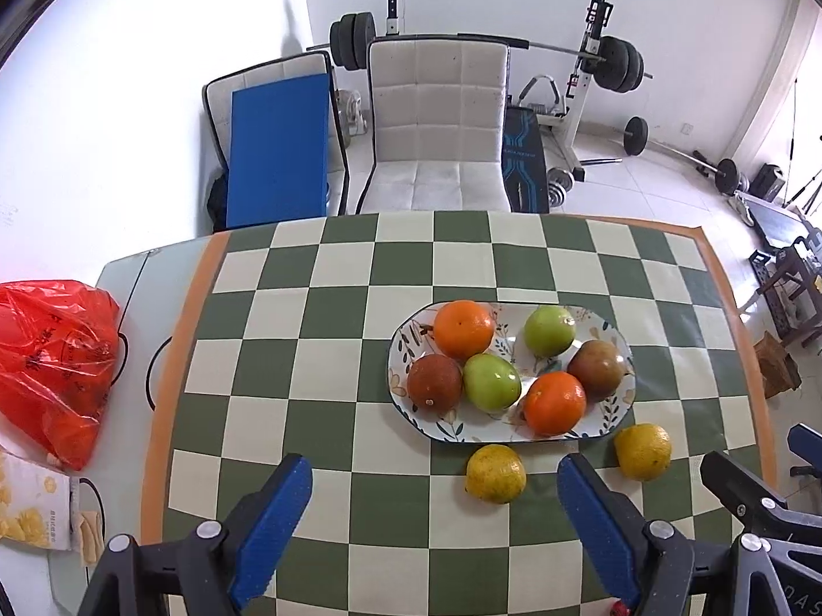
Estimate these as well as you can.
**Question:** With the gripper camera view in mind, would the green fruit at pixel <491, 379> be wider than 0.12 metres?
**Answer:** Nope

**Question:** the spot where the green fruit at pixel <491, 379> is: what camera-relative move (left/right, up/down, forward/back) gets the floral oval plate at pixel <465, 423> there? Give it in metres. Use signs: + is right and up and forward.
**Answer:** [+0.020, +0.046, -0.030]

